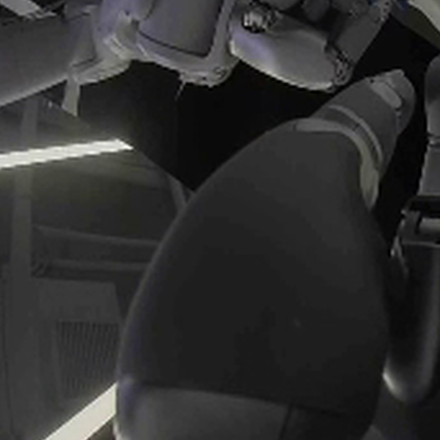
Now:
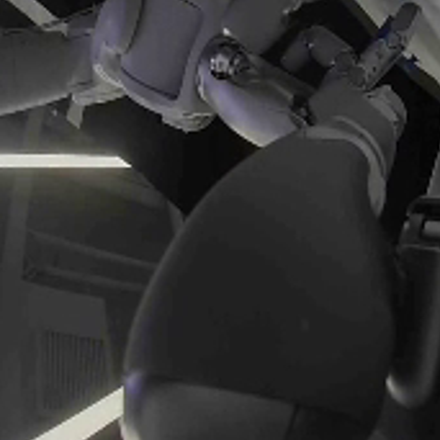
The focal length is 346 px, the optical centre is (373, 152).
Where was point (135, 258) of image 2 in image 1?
[142, 239]
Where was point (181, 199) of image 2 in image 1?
[184, 175]
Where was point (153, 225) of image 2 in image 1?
[158, 203]
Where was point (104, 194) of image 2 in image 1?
[105, 180]
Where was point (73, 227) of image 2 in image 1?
[78, 217]
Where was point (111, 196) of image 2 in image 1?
[113, 181]
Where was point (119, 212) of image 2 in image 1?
[122, 195]
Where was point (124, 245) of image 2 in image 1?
[130, 227]
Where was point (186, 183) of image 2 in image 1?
[187, 154]
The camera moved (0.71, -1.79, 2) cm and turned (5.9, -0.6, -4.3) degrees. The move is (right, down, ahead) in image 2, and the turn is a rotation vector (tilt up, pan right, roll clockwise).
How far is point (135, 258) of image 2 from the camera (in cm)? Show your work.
Same point in image 1: (142, 239)
Lens distortion: too large to triangulate
Estimated depth ~ 190.5 cm
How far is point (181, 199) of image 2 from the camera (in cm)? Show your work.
Same point in image 1: (184, 175)
Lens distortion: too large to triangulate
Estimated depth ~ 130.5 cm
